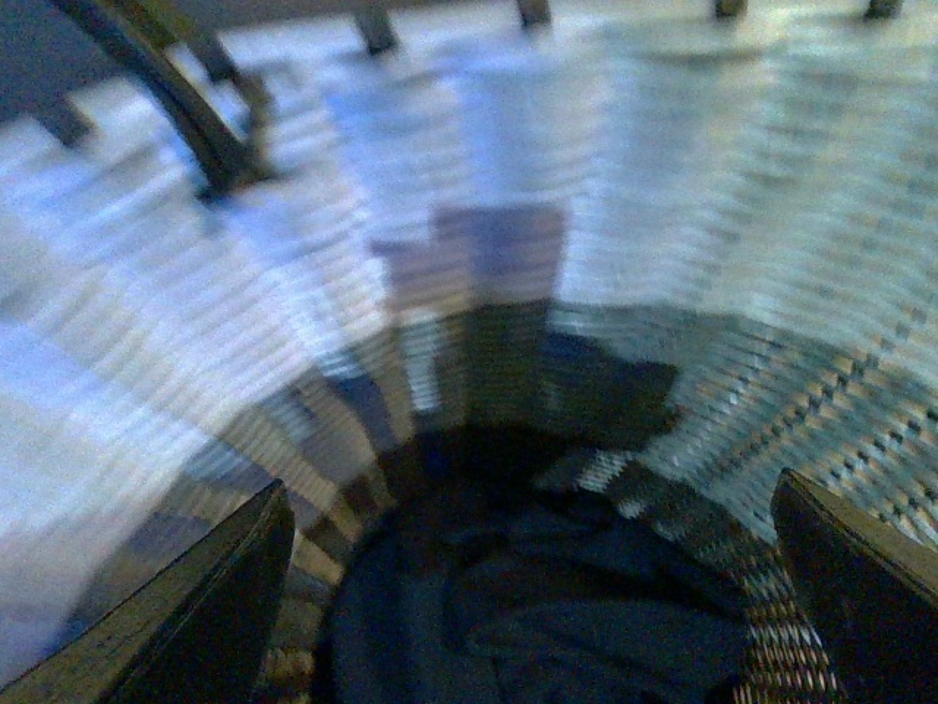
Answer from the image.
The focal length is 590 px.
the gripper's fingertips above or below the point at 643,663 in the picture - Above.
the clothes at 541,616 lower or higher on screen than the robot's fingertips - Lower.
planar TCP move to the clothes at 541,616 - Right: 3.3cm / down: 22.6cm.
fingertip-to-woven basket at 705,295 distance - 19.0cm.
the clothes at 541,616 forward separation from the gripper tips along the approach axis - 14.0cm.
